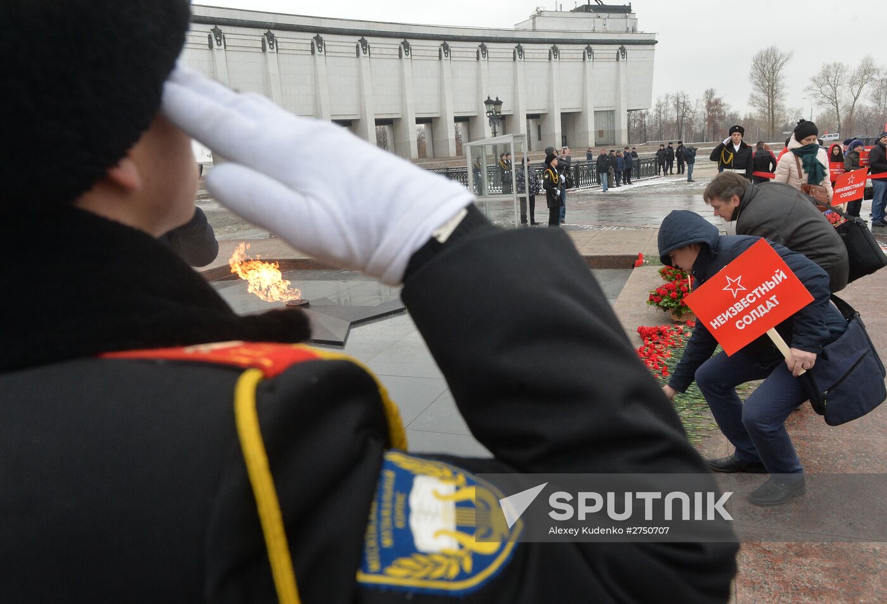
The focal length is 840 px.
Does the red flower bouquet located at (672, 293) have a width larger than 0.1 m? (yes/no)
Yes
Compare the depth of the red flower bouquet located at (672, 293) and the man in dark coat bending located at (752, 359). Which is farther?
The red flower bouquet
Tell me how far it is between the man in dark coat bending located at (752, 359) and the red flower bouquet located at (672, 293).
~1.80 m
